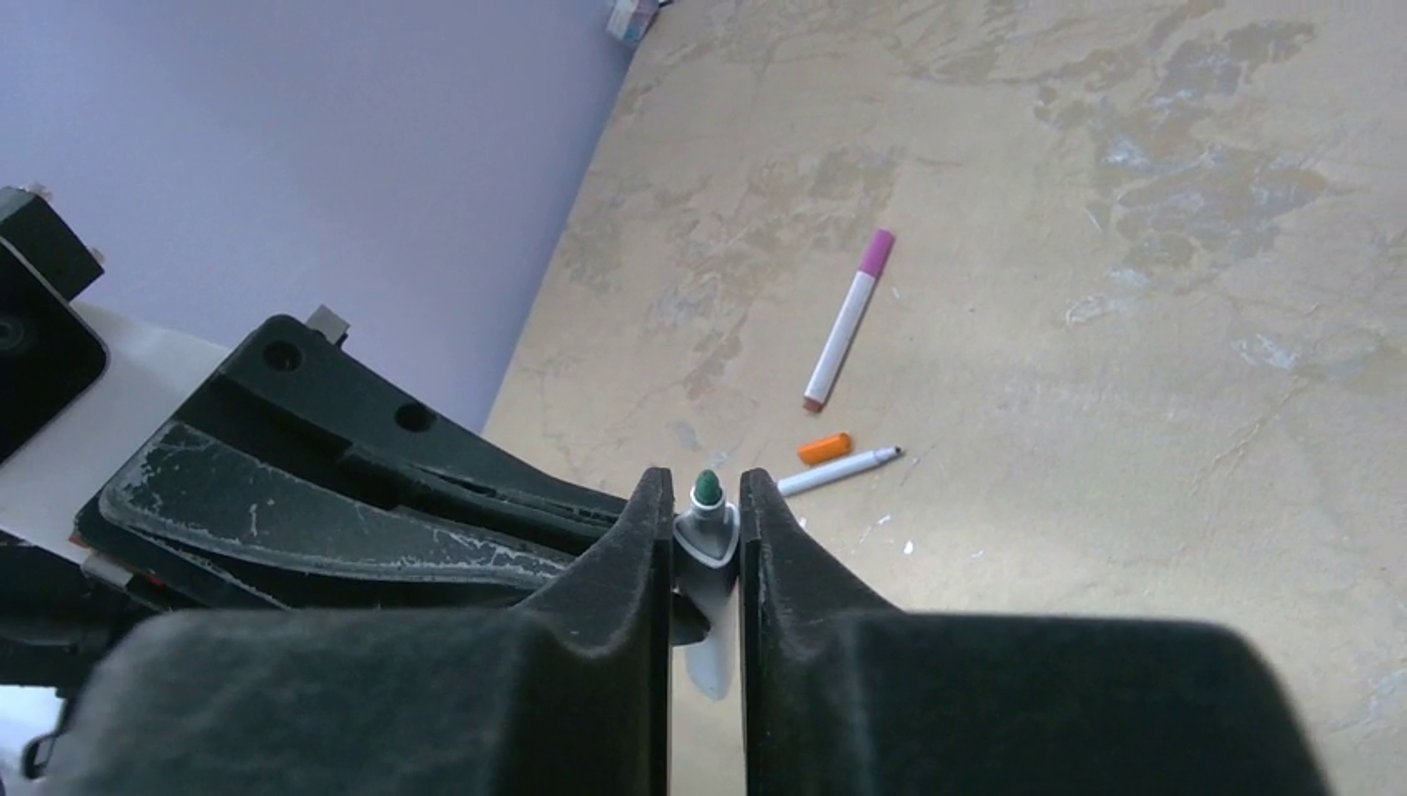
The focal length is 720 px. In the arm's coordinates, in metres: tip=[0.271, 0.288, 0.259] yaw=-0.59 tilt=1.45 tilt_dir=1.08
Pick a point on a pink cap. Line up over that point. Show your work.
Pink cap: pixel (876, 252)
Going straight down, the gripper lands at: (1084, 651)
Offset right in the picture ≈ -0.059 m
Offset up in the picture ≈ 0.248 m
Picture right, in the arm's axes = (cos(yaw), sin(yaw)) = (cos(-0.59), sin(-0.59)) = (0.831, -0.556)
Picture up, in the arm's axes = (-sin(yaw), cos(yaw)) = (0.556, 0.831)
Move = offset right * picture right + offset up * picture up = -0.059 * (0.831, -0.556) + 0.248 * (0.556, 0.831) = (0.089, 0.239) m
New position = tip + move = (0.271, 0.288) + (0.089, 0.239) = (0.360, 0.527) m
Distance to move = sqrt(0.089^2 + 0.239^2) = 0.255 m
Lined up already (within 0.02 m)? 0.255 >= 0.02, so no
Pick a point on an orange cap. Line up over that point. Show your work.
Orange cap: pixel (833, 446)
Going straight down, the gripper lands at: (1084, 651)
Offset right in the picture ≈ -0.108 m
Offset up in the picture ≈ 0.130 m
Picture right, in the arm's axes = (cos(yaw), sin(yaw)) = (cos(-0.59), sin(-0.59)) = (0.831, -0.556)
Picture up, in the arm's axes = (-sin(yaw), cos(yaw)) = (0.556, 0.831)
Move = offset right * picture right + offset up * picture up = -0.108 * (0.831, -0.556) + 0.130 * (0.556, 0.831) = (-0.017, 0.168) m
New position = tip + move = (0.271, 0.288) + (-0.017, 0.168) = (0.254, 0.456) m
Distance to move = sqrt((-0.017)^2 + 0.168^2) = 0.169 m
Lined up already (within 0.02 m)? 0.169 >= 0.02, so no
